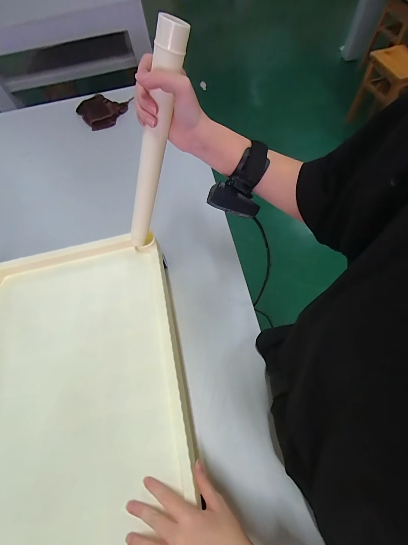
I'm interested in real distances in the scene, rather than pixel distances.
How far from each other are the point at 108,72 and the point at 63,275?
164.8 centimetres

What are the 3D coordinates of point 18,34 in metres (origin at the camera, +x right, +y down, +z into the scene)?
(-0.908, -1.165, 1.313)

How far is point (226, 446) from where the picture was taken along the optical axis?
0.439 metres

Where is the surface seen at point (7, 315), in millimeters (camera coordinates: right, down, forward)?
(-336, 73, 459)

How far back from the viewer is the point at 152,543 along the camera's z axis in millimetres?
295

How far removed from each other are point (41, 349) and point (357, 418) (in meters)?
0.490

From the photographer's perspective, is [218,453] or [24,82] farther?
[24,82]

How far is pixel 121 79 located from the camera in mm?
1634

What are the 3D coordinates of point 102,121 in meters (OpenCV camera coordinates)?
(-0.309, -0.462, 0.816)

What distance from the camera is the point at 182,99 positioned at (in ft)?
0.944

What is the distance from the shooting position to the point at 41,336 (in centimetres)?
46.0

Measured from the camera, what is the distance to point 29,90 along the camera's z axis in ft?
5.137

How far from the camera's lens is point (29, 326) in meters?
0.461

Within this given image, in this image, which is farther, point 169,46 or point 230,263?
point 230,263

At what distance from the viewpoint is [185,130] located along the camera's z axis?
0.318 meters

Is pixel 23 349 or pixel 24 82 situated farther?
pixel 24 82

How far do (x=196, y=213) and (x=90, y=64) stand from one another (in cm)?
153.5

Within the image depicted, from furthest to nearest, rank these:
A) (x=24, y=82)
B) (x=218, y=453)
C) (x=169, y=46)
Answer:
(x=24, y=82)
(x=218, y=453)
(x=169, y=46)

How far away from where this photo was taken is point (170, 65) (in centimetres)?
27.6

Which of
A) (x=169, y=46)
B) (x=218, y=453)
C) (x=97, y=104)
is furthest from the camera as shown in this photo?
(x=97, y=104)

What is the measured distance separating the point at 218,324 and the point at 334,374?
0.750 ft

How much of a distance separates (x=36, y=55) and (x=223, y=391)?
1.894m

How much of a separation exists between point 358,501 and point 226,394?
0.234 m
